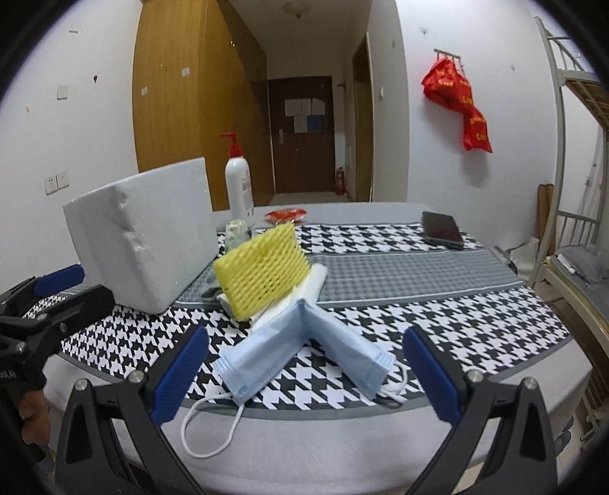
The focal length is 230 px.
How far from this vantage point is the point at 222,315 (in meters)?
0.243

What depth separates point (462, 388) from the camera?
57 millimetres

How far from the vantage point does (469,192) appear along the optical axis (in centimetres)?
124.4

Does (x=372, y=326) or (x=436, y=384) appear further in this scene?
(x=372, y=326)

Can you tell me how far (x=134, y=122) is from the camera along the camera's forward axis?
45.22 inches

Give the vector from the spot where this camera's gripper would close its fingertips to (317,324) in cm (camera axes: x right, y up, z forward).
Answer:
(0.8, -1.6, 5.1)

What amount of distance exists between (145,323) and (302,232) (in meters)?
0.307

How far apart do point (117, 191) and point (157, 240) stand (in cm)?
7.9

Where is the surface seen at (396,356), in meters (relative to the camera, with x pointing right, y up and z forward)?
(0.080, -0.086, 0.181)

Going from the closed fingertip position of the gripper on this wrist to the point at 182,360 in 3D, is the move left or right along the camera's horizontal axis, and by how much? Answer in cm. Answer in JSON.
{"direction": "left", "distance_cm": 5.1}

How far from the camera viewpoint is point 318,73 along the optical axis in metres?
2.924

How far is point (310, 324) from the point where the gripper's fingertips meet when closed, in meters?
0.061

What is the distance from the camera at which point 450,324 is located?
205 mm

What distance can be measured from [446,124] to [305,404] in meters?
1.553

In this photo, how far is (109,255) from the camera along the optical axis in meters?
0.203

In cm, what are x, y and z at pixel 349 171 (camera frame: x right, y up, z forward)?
(64.9, 128.6, 324.1)

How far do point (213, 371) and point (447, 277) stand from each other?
0.994 ft

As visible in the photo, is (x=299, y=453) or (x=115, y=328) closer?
(x=299, y=453)

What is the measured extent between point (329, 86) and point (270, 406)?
162.83 inches

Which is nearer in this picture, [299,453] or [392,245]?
[299,453]

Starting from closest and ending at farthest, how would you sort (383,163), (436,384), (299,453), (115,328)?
(436,384) < (299,453) < (115,328) < (383,163)

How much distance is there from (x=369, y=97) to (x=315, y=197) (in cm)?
179.6

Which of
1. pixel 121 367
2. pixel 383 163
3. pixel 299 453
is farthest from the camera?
pixel 383 163

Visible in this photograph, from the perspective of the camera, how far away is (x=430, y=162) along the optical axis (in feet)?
3.876

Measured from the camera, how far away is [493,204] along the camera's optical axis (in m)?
1.260

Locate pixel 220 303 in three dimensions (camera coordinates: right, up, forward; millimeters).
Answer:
(-91, -48, 238)

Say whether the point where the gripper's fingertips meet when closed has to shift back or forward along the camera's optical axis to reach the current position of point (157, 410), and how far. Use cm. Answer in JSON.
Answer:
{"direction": "back", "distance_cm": 7.5}
